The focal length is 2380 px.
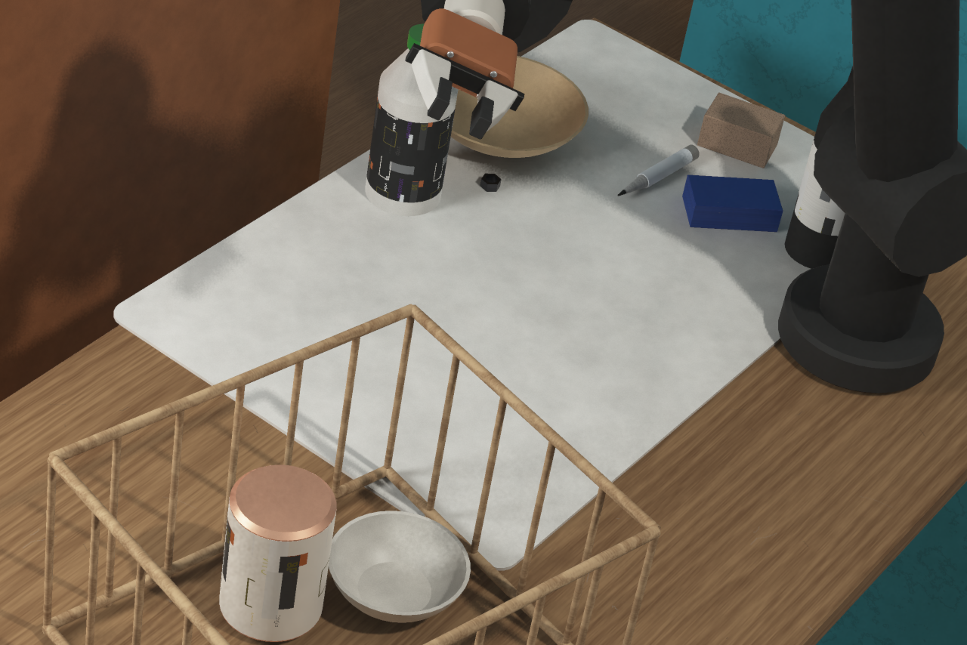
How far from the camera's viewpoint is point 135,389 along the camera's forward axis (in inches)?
73.53

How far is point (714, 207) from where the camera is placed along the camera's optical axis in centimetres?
211.5

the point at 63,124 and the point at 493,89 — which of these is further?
the point at 63,124

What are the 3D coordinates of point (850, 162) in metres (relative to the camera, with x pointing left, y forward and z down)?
(-0.294, 1.906, -0.129)

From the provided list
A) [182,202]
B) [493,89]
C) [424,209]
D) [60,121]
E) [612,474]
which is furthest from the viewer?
[182,202]

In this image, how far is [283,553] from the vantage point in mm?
1620

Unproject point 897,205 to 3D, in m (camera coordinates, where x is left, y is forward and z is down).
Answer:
(-0.325, 1.864, -0.092)

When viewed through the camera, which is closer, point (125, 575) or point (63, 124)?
point (125, 575)

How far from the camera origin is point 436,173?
206.6 cm

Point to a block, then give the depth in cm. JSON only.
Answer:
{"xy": [732, 203], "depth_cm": 212.1}

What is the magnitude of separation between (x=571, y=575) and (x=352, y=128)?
2229mm

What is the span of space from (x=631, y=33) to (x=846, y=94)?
2.030m

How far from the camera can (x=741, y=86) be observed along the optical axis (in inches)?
102.81

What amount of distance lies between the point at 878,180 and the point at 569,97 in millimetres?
418

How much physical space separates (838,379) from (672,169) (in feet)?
0.985

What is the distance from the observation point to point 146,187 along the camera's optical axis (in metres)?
2.468

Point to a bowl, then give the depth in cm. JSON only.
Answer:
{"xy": [398, 566], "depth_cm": 175.1}

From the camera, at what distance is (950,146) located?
1.863 meters

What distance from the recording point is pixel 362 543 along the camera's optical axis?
174.6 centimetres
